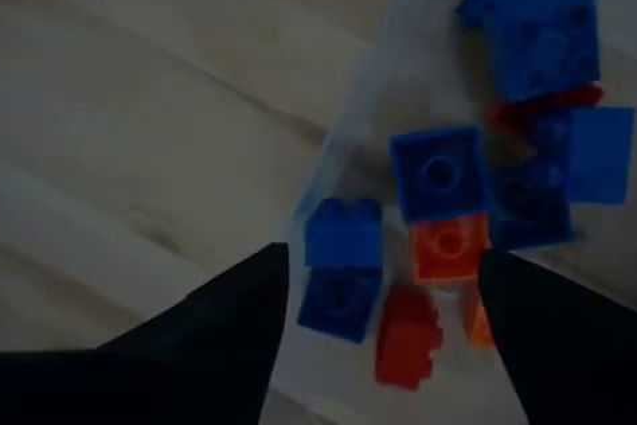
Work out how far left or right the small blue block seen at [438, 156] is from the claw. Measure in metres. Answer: 0.02 metres to the right, approximately.
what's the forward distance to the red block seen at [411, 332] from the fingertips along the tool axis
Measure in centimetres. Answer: The red block seen at [411, 332]: 5 centimetres.
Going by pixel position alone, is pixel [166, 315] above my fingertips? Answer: No.
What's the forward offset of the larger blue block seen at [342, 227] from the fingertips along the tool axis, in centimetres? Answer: 6 centimetres from the fingertips.
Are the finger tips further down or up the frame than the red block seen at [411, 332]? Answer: In the frame, the finger tips appear further up.
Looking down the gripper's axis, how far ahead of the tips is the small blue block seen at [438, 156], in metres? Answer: It's 0.06 metres.
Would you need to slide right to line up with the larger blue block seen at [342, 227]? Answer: No
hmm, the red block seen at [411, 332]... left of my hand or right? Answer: For the red block seen at [411, 332], it's right.
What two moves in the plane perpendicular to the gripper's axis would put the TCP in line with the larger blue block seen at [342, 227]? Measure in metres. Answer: You'd move 0.01 metres to the left and 0.02 metres down.
